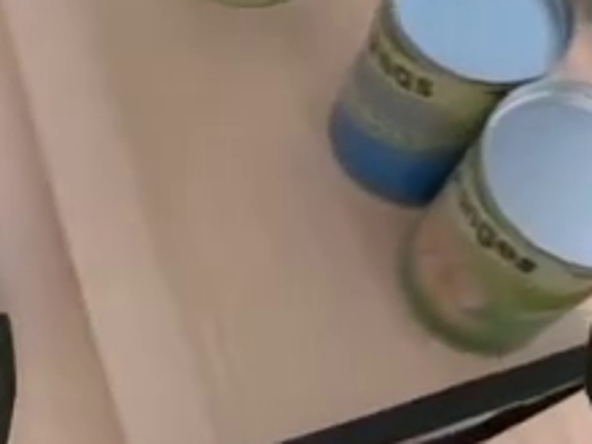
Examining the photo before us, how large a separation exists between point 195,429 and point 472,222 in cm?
12.5

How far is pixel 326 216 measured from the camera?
369 mm

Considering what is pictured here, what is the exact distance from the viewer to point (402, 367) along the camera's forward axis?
1.131ft

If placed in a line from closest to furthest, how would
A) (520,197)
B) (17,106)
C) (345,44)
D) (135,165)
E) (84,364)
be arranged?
(520,197)
(135,165)
(345,44)
(84,364)
(17,106)

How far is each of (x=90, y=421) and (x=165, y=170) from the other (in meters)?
0.17

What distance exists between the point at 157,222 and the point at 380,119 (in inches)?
3.88

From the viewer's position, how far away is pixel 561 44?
1.022 feet

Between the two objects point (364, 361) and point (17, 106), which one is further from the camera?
point (17, 106)

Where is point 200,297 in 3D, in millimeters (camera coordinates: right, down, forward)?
(-38, 29, 344)

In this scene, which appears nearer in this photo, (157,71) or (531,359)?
(531,359)

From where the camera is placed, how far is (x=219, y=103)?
1.259ft

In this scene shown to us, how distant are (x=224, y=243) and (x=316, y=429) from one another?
0.08 m

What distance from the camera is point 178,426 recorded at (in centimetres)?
32.0

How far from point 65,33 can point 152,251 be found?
0.11m

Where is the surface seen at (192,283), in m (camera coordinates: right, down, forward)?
(-0.042, 0.024, 0.345)

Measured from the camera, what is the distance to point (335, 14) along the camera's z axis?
1.363ft

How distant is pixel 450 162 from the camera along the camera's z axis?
33.8 centimetres

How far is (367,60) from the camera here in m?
0.33

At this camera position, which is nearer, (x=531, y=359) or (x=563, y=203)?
(x=563, y=203)

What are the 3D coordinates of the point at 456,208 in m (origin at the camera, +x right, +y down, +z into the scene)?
(0.053, -0.005, 0.301)

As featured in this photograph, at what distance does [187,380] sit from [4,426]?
23.2 centimetres

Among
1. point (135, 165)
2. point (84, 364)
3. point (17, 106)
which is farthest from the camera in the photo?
point (17, 106)

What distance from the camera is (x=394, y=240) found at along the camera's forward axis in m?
0.37
